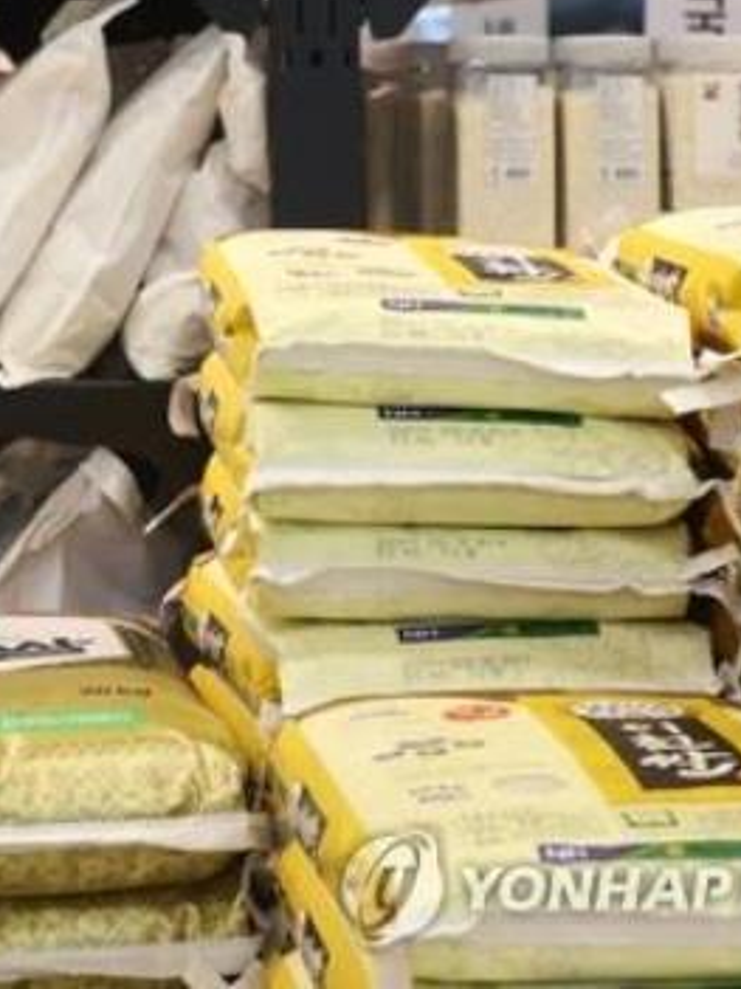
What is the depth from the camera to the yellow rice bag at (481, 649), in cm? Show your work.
Opposite edges: (179, 615), (720, 693)
True span across the view ≈ 38.1 cm
Span in the image = √((720 - 179)² + (693 - 615)²) = 547 px
Focal length ≈ 2650 px
Depth = focal length × true span / span in the image = 2650 × 38.1 / 547 = 184.6 cm
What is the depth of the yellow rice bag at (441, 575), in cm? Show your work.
Opposite edges: (215, 549), (731, 559)
True span across the view ≈ 35.9 cm
Span in the image = √((731 - 215)² + (559 - 549)²) = 516 px
Depth = focal length × true span / span in the image = 2650 × 35.9 / 516 = 184.4 cm
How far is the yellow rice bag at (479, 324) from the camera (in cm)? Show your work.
Opposite edges: (211, 312), (691, 334)
True span across the view ≈ 33.0 cm
Span in the image = √((691 - 211)² + (334 - 312)²) = 481 px
Depth = focal length × true span / span in the image = 2650 × 33.0 / 481 = 181.8 cm
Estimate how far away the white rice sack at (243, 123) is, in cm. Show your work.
Opposite edges: (239, 34), (245, 184)
True span across the view ≈ 13.6 cm
Span in the image = √((245 - 239)² + (184 - 34)²) = 150 px
Depth = focal length × true span / span in the image = 2650 × 13.6 / 150 = 240.3 cm
